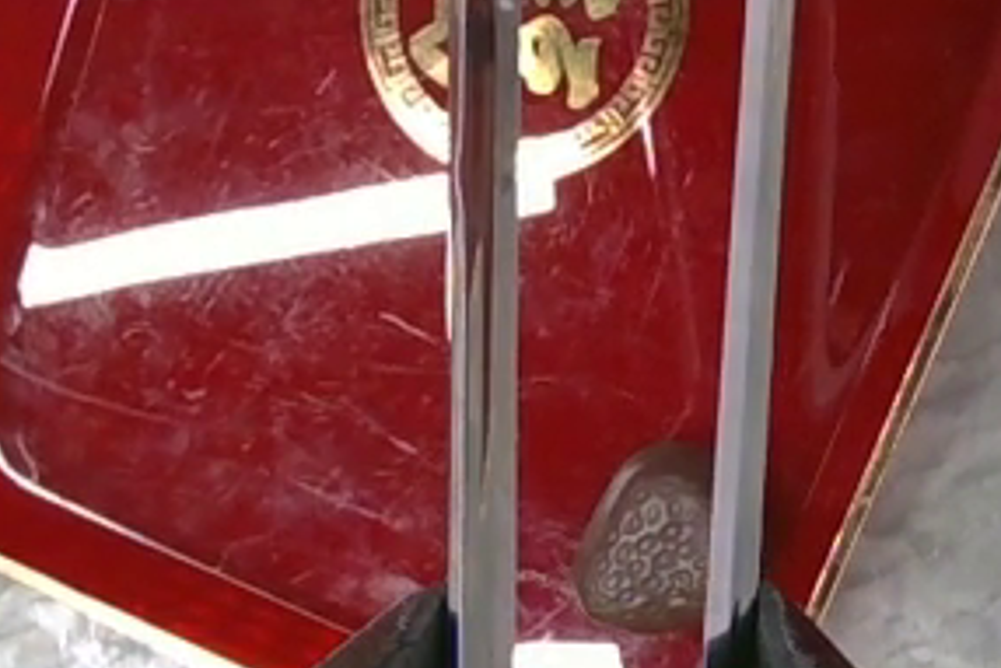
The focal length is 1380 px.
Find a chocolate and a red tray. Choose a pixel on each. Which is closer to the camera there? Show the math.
Chocolate: pixel (645, 547), depth ≈ 21.7 cm
Red tray: pixel (155, 358), depth ≈ 24.5 cm
Comparison: 21.7 < 24.5
Answer: chocolate
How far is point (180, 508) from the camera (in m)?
0.25
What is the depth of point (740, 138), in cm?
22.1
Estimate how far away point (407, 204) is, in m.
0.23
